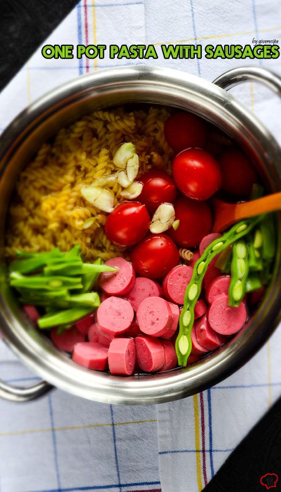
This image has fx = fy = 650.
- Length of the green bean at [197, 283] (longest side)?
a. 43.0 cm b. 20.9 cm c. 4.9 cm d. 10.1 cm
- d.
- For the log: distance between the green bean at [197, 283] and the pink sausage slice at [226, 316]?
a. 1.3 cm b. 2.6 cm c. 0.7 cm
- b.
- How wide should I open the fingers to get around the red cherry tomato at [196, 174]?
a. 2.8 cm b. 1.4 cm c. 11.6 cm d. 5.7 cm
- a.
